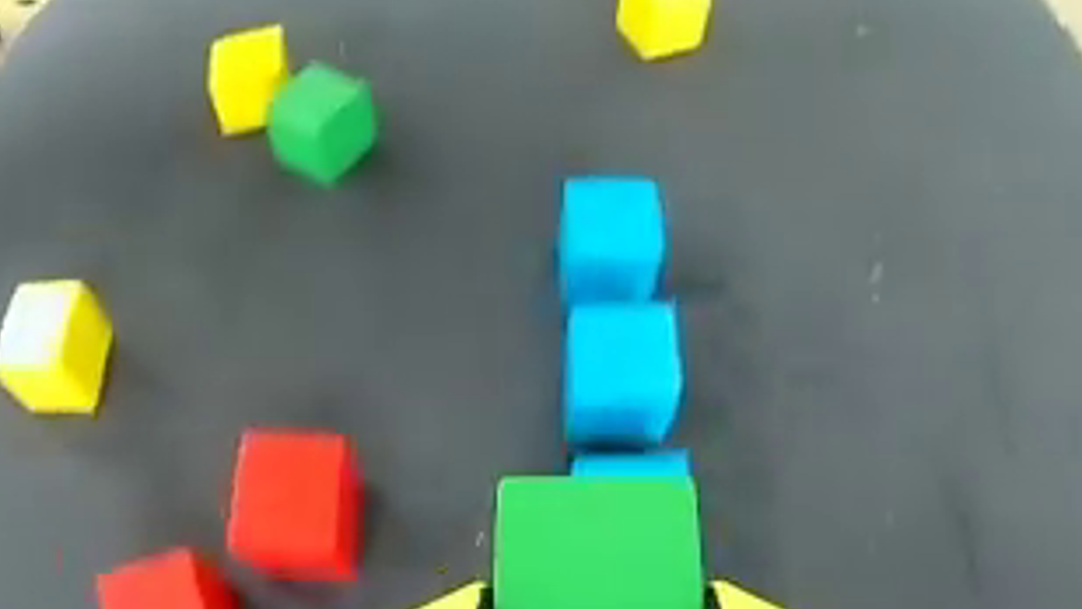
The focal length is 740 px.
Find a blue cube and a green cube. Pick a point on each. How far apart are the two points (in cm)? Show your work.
Blue cube: at (621, 348), depth ≈ 21.2 cm
Green cube: at (597, 558), depth ≈ 10.3 cm
Offset across the image ≈ 2.7 cm
Depth offset = 21.2 − 10.3 = 10.9 cm
Straight-line distance = √(offset across the image² + depth offset²) = √(2.7² + 10.9²) = 11.2 cm
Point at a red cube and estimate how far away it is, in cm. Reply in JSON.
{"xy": [295, 505], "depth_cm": 17.2}
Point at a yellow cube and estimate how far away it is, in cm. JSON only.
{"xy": [54, 348], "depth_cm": 18.1}
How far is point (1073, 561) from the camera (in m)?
0.220
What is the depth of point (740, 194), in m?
0.291
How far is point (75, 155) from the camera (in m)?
0.262
